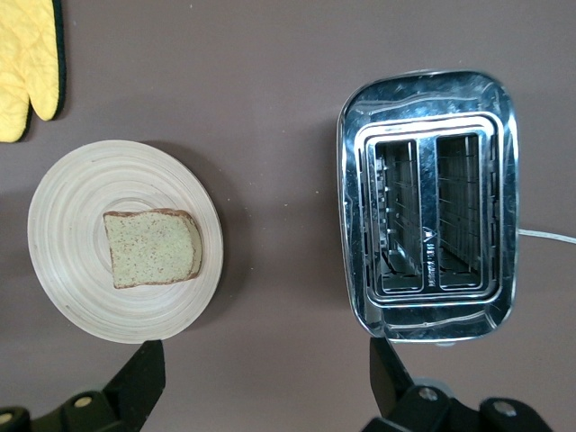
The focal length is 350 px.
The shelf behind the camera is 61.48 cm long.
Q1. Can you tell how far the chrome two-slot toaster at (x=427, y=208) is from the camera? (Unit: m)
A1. 0.312 meters

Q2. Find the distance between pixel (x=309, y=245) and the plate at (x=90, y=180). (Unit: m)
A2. 0.336 meters

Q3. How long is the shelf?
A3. 61.48 cm

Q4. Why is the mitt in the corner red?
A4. The mitt is yellow with dark trim, not red.

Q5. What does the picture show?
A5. A slice of bread on a pale round plate sits beside a shiny two-slot toaster on a grey-brown surface, with part of a yellow mitt in the corner and black gripper fingers at the bottom edge.

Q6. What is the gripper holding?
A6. Nothing, it's empty.

